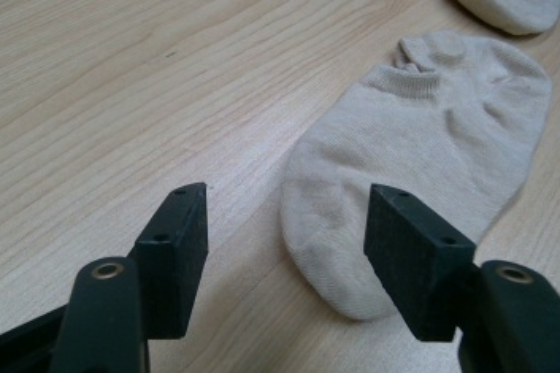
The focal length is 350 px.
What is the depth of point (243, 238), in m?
0.135
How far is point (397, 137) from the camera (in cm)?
15.4
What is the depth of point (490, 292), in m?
0.059
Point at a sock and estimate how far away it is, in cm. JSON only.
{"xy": [430, 130], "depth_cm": 15.7}
